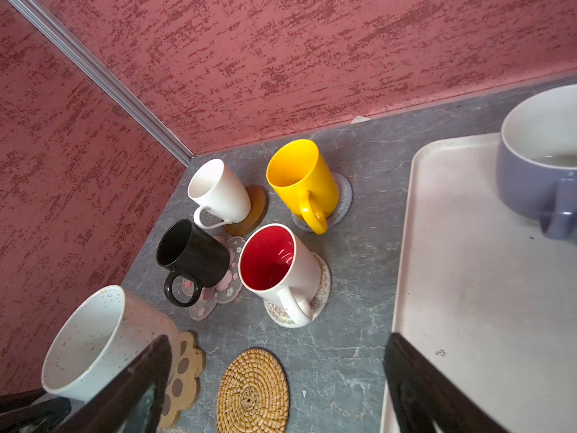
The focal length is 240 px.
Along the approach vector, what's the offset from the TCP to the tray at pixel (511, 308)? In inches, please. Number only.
3.9
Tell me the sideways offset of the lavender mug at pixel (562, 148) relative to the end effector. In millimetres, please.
300 to the right
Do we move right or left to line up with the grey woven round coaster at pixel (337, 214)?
right
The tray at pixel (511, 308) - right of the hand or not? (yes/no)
yes
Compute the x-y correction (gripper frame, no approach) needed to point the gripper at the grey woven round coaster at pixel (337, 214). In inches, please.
4.0 to the right, then 3.4 down
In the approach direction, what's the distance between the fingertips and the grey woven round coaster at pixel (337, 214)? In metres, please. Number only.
0.269
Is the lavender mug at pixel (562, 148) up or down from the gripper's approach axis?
up
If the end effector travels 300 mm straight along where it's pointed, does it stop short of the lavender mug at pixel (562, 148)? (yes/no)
no
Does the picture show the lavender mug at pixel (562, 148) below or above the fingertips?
above
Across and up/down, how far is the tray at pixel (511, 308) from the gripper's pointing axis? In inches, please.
8.7 to the right, then 3.5 down
